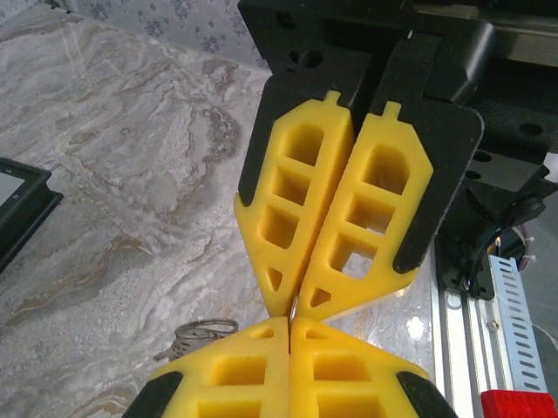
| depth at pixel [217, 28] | 655mm |
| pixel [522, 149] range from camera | 107mm |
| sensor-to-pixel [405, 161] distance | 80mm |
